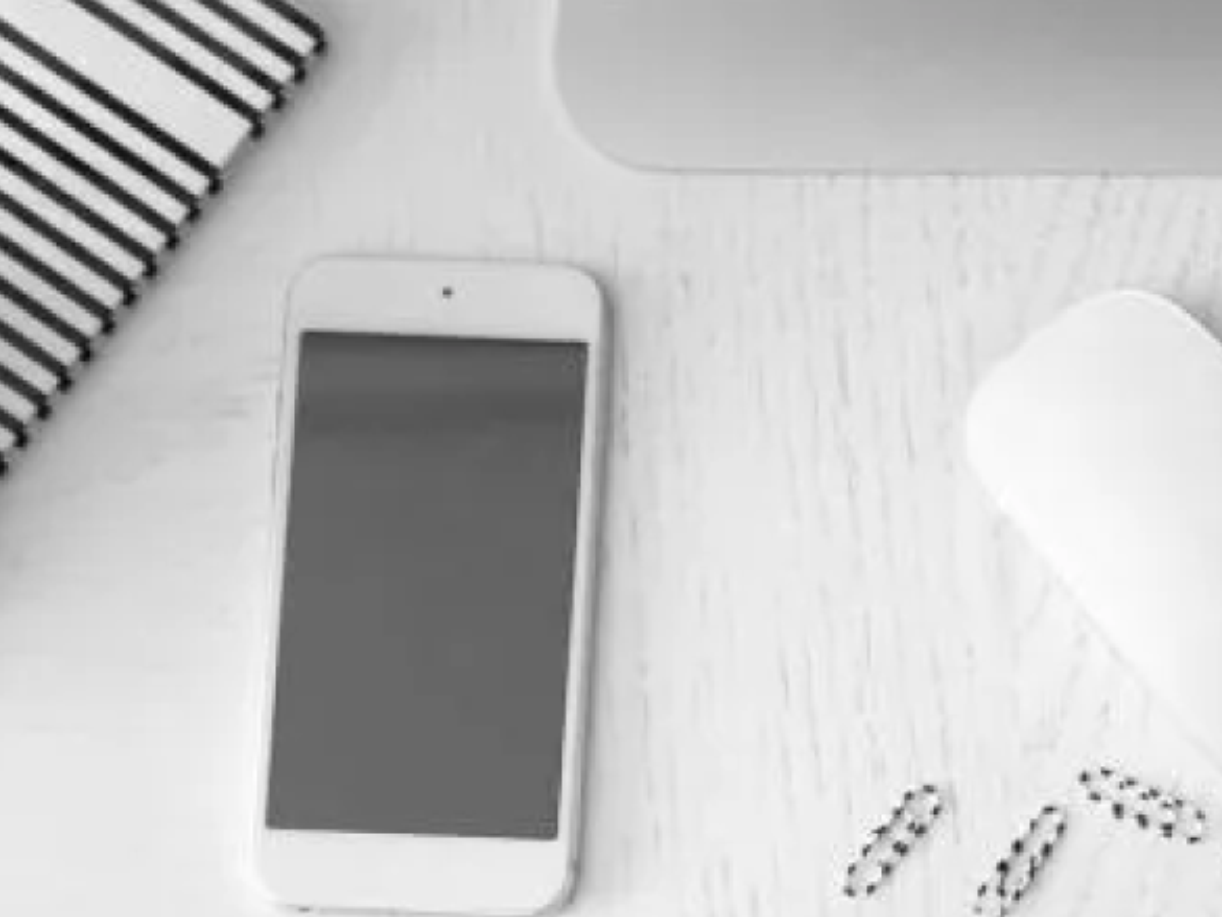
* **spatial distance the white computer mouse at pixel 1210,546 to the white smartphone at pixel 429,590:** 15.5 cm
* **the white smartphone z-depth:** 79.0 cm
* **the white computer mouse camera distance:** 78.1 cm
